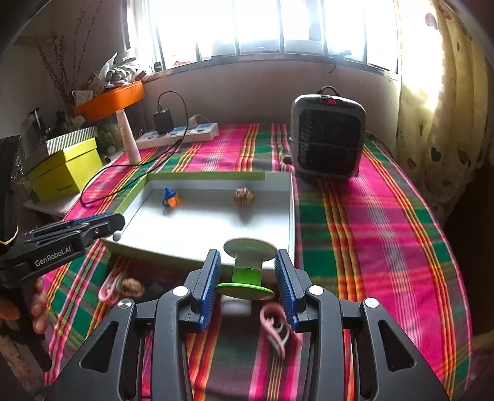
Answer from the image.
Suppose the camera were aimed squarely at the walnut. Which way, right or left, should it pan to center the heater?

Right

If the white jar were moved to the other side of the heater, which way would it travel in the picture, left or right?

Right

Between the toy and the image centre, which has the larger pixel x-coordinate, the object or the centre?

The centre

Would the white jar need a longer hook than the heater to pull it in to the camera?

No

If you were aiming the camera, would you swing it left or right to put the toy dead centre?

Left

